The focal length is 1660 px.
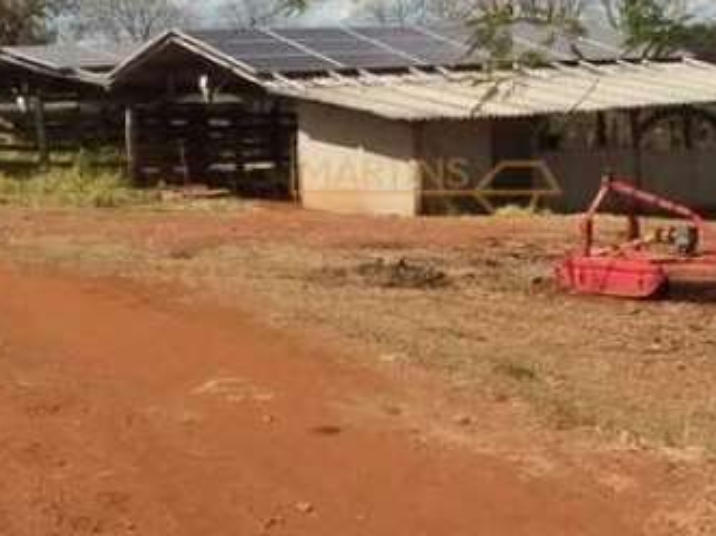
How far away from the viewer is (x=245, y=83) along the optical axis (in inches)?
1119

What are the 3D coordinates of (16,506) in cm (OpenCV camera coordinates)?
(-130, 91, 640)

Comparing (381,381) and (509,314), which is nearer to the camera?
(381,381)

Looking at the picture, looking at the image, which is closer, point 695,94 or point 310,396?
point 310,396

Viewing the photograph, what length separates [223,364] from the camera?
9.62 m

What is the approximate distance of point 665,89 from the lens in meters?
28.6

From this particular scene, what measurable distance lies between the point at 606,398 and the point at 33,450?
3258 millimetres

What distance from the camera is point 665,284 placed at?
13437 millimetres

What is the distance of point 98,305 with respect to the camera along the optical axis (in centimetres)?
1203

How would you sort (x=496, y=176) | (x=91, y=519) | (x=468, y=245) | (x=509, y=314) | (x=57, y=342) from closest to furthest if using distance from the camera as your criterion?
(x=91, y=519) → (x=57, y=342) → (x=509, y=314) → (x=468, y=245) → (x=496, y=176)

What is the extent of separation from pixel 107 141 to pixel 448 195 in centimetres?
842

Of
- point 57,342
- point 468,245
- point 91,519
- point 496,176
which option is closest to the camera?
point 91,519

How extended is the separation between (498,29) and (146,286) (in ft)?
11.4

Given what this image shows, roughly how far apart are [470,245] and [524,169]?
901 cm

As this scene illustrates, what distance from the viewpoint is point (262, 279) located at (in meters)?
14.1

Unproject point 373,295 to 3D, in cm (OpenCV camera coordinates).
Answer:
(12, 22, 1331)

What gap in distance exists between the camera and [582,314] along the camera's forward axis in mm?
12604

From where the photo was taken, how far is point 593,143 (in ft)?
96.7

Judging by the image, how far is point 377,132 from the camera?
26.1 meters

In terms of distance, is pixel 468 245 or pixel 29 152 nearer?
pixel 468 245

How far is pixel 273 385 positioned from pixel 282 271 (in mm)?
6067

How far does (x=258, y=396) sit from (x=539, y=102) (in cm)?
1824

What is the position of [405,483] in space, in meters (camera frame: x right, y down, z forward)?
(0.20, 0.91, 7.06)
